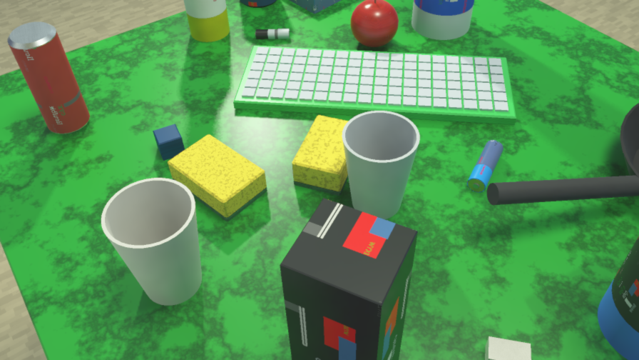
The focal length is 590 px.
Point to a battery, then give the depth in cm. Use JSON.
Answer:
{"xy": [272, 33], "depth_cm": 87.5}

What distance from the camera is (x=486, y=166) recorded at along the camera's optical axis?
2.161 ft

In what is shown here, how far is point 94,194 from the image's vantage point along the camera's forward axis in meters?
0.67

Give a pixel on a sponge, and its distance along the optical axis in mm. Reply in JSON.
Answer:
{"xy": [219, 176], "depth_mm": 640}

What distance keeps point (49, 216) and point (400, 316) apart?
42.7 centimetres

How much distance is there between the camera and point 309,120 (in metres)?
0.75

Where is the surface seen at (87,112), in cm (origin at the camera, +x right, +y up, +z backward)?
(-29.8, 8.6, -75.4)

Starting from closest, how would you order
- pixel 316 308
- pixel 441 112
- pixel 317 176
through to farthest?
pixel 316 308
pixel 317 176
pixel 441 112

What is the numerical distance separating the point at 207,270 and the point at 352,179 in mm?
173

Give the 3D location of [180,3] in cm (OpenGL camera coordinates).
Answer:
(-62.7, 79.4, -265.7)

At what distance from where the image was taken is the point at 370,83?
77.5 cm

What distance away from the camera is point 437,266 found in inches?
23.29

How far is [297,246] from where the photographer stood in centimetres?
36.8

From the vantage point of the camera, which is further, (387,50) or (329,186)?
(387,50)

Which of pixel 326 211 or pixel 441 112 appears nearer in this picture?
pixel 326 211

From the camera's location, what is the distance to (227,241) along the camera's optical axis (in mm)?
621

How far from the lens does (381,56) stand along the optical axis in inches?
32.16

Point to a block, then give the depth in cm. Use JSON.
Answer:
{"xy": [169, 141], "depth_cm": 69.2}

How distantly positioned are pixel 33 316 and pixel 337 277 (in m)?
0.36

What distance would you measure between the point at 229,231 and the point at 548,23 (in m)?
0.60
